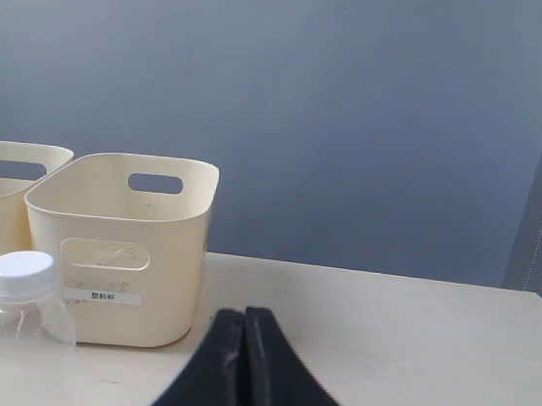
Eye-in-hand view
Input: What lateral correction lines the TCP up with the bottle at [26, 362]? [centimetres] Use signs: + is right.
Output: -13.5
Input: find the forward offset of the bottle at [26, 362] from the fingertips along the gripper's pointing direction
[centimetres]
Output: 15.3
